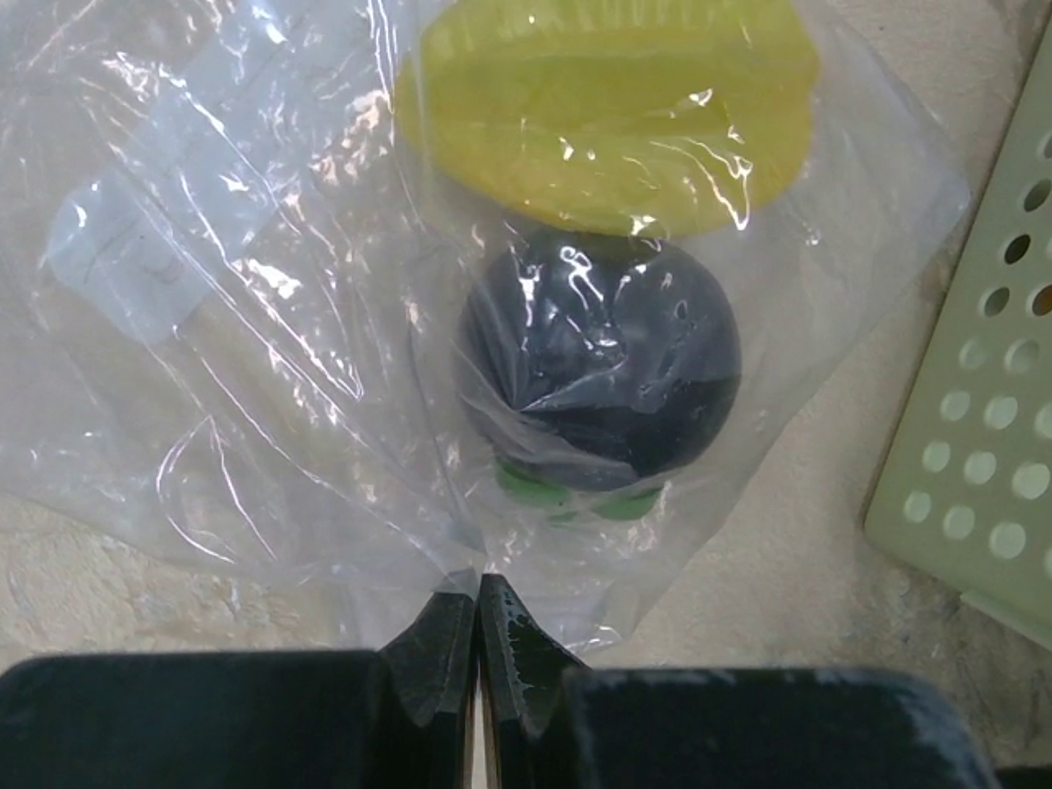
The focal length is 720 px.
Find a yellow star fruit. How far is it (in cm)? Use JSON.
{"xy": [610, 99], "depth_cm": 15.5}
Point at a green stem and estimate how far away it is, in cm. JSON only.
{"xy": [627, 507], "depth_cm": 16.9}
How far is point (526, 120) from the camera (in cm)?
15.5
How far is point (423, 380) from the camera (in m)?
0.191
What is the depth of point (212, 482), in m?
0.192
